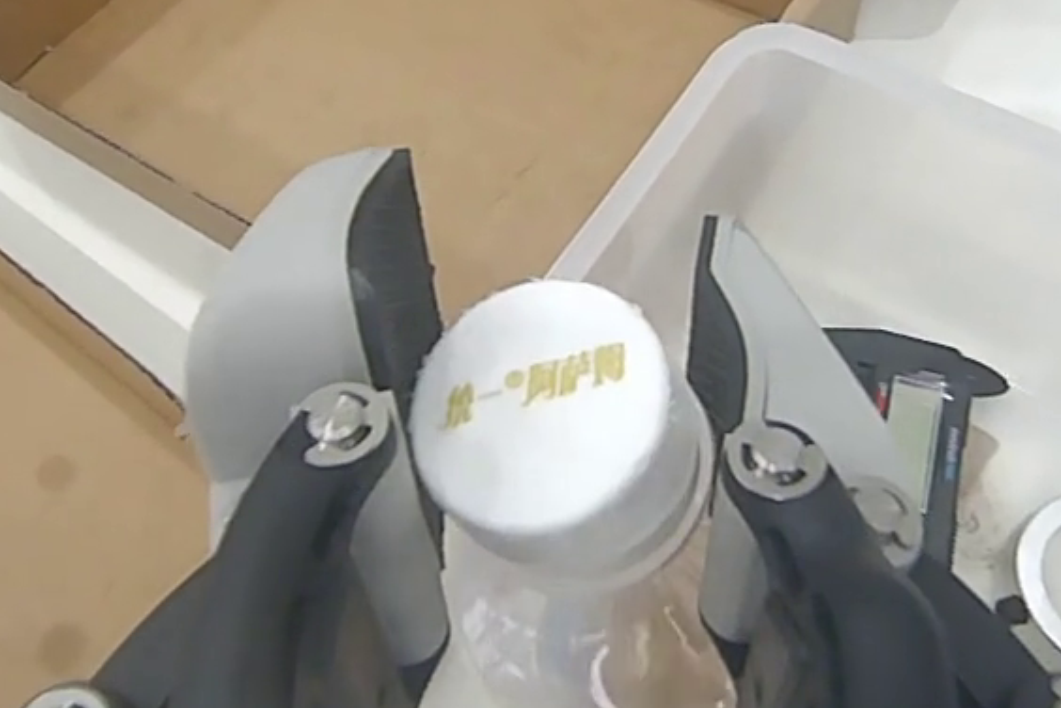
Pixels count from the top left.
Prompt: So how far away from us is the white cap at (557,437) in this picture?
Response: Its depth is about 104 millimeters.

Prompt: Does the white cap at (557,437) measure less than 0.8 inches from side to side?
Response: No.

